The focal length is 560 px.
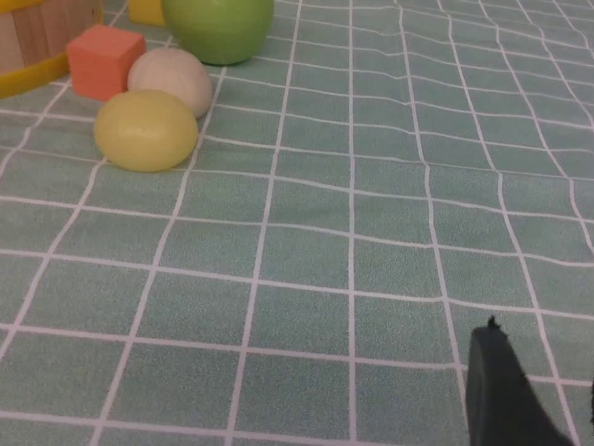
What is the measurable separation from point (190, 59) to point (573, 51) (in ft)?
1.150

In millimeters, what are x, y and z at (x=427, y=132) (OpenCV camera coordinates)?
(89, -62, 378)

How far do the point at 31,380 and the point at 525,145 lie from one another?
0.319m

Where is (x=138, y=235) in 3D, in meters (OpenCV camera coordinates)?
(-0.079, 0.006, 0.289)

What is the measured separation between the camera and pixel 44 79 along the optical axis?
38.2 centimetres

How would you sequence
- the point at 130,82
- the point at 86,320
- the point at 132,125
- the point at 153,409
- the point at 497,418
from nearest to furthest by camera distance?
1. the point at 497,418
2. the point at 153,409
3. the point at 86,320
4. the point at 132,125
5. the point at 130,82

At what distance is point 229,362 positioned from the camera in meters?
0.236

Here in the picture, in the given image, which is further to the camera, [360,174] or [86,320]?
[360,174]

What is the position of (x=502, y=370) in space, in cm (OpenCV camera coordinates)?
(3.4, 2.4, 9.1)

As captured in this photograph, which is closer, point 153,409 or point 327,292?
point 153,409

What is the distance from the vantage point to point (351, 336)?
0.248 m

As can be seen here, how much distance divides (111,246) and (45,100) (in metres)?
0.145

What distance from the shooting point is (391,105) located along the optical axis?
0.400m

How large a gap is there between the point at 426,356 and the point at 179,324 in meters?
0.109

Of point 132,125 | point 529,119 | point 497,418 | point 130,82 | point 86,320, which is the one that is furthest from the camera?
point 529,119

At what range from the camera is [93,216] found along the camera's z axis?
297mm

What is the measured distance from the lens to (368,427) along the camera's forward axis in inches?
8.56

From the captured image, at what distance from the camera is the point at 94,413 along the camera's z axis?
0.219 meters

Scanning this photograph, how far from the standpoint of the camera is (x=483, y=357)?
9.5 centimetres

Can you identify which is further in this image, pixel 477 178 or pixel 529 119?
pixel 529 119

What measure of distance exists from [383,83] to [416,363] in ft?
0.819

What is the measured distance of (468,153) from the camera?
362 mm

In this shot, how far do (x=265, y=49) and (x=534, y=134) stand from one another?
8.43 inches
